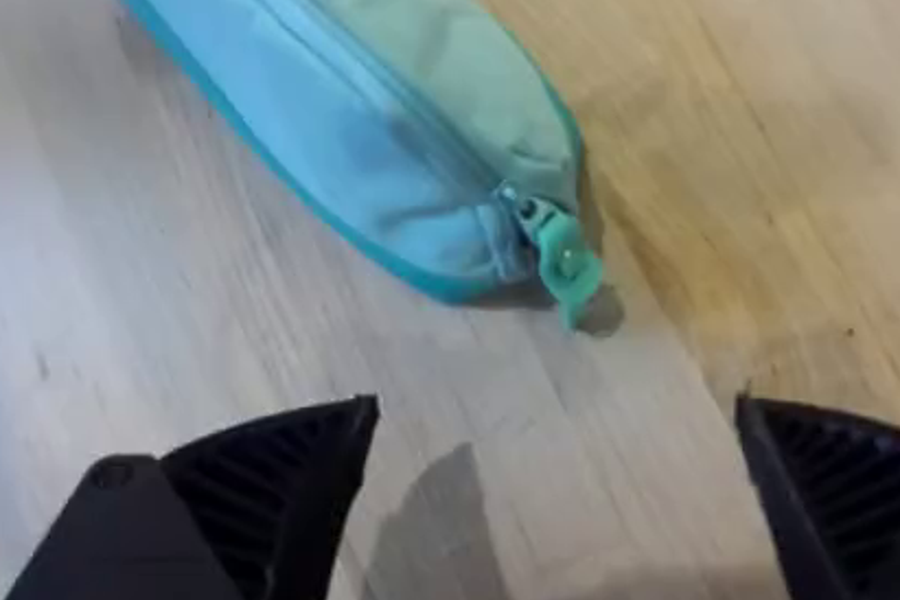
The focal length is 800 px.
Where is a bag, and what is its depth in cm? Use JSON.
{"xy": [382, 90], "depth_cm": 20.2}
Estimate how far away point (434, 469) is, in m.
0.27
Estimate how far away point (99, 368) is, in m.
0.29
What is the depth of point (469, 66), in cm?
22.4
